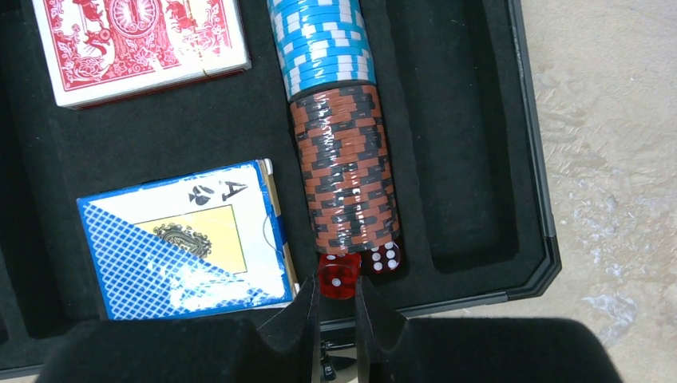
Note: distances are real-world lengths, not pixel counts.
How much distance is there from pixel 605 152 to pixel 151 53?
0.803 feet

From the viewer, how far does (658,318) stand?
0.206 metres

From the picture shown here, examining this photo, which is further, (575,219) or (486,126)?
(575,219)

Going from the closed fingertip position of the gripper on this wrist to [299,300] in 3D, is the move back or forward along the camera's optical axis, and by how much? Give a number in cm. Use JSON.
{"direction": "back", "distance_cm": 4.0}

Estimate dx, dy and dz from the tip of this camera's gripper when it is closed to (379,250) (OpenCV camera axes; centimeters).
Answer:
(1.9, -1.0, 1.8)

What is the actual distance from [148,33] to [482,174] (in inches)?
6.68

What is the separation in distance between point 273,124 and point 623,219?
0.207m

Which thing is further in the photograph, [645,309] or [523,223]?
[645,309]

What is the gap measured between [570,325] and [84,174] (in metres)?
0.198

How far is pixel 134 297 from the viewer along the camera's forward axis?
160mm

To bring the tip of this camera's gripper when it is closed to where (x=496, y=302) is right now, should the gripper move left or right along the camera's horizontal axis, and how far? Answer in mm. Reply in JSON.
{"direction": "right", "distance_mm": 72}

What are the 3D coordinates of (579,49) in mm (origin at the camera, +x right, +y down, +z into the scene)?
(134, -84, 195)

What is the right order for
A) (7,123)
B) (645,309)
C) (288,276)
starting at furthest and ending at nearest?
(645,309) > (7,123) > (288,276)

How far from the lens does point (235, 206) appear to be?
0.498 ft

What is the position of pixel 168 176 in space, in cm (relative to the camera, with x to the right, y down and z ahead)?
(-8.2, -0.9, 16.1)

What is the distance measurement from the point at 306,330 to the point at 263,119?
0.104 m

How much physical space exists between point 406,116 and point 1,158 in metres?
0.209

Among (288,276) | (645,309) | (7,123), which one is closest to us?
(288,276)

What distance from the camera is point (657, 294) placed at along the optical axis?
0.205 m

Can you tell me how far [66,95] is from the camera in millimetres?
155

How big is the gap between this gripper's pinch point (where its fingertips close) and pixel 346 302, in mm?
23

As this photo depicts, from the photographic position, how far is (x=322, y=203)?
0.145m

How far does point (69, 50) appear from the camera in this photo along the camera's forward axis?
0.153 metres

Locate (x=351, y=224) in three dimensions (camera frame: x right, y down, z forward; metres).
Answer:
(0.003, 0.012, 0.142)

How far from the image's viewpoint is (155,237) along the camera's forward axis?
15.6 centimetres

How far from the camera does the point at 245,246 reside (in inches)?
6.03
